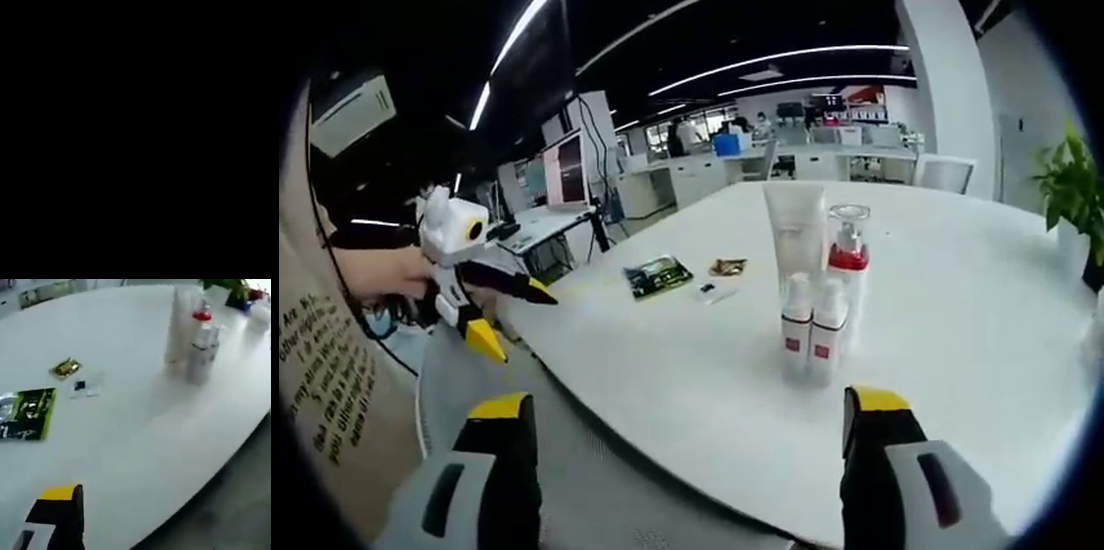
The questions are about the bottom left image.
the small gold sachet @ (66, 367) vs point (265, 402) nearer camera ... point (265, 402)
direct distance point (52, 493)–the green-and-black packet @ (22, 413) (cm) ... 26.4
farther from lens, point (210, 481) or the green-and-black packet @ (22, 413) ... green-and-black packet @ (22, 413)
viewer distance to the white worktop @ (137, 420) (cm) ... 29.4
